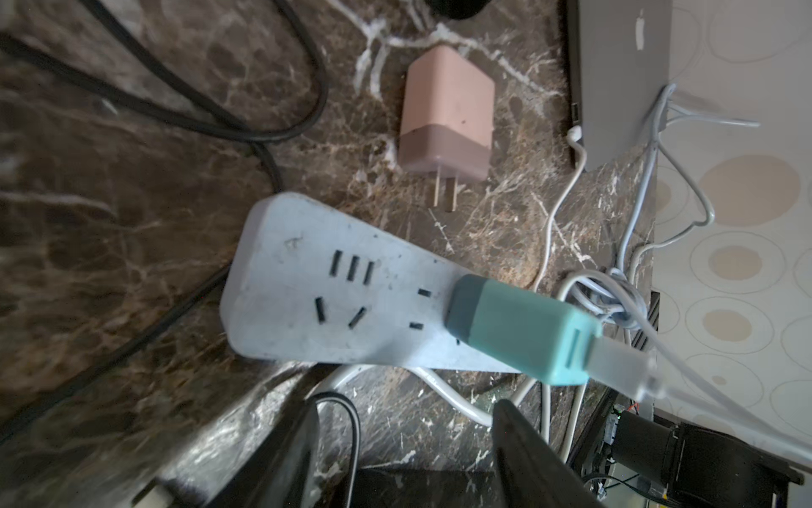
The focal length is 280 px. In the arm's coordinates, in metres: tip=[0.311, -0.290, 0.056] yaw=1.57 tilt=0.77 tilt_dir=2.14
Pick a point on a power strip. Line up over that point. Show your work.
Power strip: at (334, 293)
Going straight down, the gripper lands at: (351, 374)
Gap right in the image ≈ -0.018 m
Gap up in the image ≈ 0.039 m
Image right, in the arm's axes = (cos(yaw), sin(yaw)) = (cos(1.57), sin(1.57)) = (0.001, 1.000)
Image up, in the arm's axes = (-sin(yaw), cos(yaw)) = (-1.000, 0.001)
Move = gap right × image right + gap up × image up = -0.018 × (0.001, 1.000) + 0.039 × (-1.000, 0.001) = (-0.039, -0.018) m
New position = tip + move = (0.311, -0.290) + (-0.039, -0.018) = (0.272, -0.308) m
Length of the move = √((-0.039)² + (-0.018)²) = 0.043 m
Lined up before moving (within 0.02 m)? 0.043 ≥ 0.02, so no
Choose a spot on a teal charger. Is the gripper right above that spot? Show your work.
Teal charger: at (531, 330)
Going straight down, the gripper lands at: (351, 374)
Gap right in the image ≈ 0.035 m
Gap up in the image ≈ 0.026 m
Image right, in the arm's axes = (cos(yaw), sin(yaw)) = (cos(1.57), sin(1.57)) = (0.001, 1.000)
Image up, in the arm's axes = (-sin(yaw), cos(yaw)) = (-1.000, 0.001)
Move = gap right × image right + gap up × image up = 0.035 × (0.001, 1.000) + 0.026 × (-1.000, 0.001) = (-0.026, 0.035) m
New position = tip + move = (0.311, -0.290) + (-0.026, 0.035) = (0.285, -0.255) m
Length of the move = √((-0.026)² + 0.035²) = 0.044 m
Lined up (within 0.02 m)? 0.044 ≥ 0.02, so no
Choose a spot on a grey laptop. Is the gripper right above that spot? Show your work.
Grey laptop: at (618, 32)
Going straight down, the gripper lands at: (351, 374)
Gap right in the image ≈ 0.277 m
Gap up in the image ≈ 0.228 m
Image right, in the arm's axes = (cos(yaw), sin(yaw)) = (cos(1.57), sin(1.57)) = (0.001, 1.000)
Image up, in the arm's axes = (-sin(yaw), cos(yaw)) = (-1.000, 0.001)
Move = gap right × image right + gap up × image up = 0.277 × (0.001, 1.000) + 0.228 × (-1.000, 0.001) = (-0.228, 0.277) m
New position = tip + move = (0.311, -0.290) + (-0.228, 0.277) = (0.083, -0.013) m
Length of the move = √((-0.228)² + 0.277²) = 0.359 m
Lined up (within 0.02 m)? 0.359 ≥ 0.02, so no
